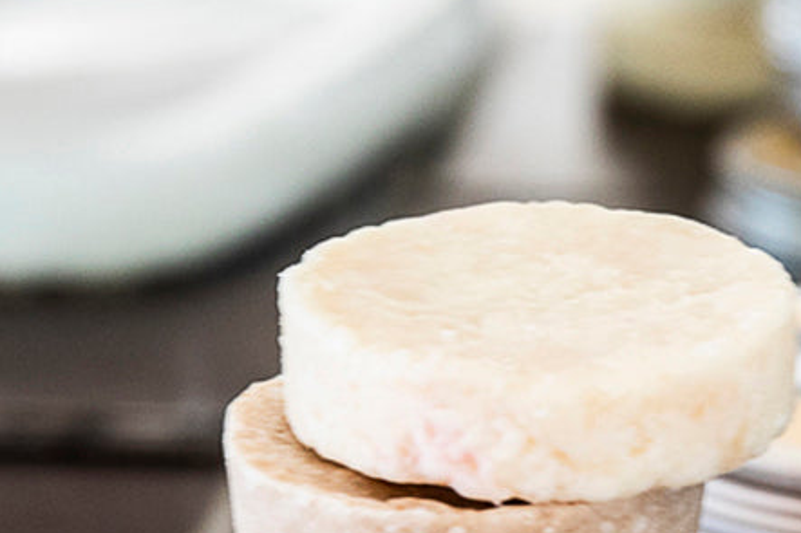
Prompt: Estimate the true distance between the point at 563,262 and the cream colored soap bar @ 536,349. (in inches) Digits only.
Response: 1.3

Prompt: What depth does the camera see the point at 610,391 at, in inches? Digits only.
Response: 23.8

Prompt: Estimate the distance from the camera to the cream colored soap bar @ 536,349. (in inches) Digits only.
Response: 24.1

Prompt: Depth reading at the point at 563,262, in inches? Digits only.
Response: 25.3

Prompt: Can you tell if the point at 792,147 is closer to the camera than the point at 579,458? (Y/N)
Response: N

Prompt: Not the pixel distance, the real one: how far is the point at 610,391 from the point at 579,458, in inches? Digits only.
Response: 0.4

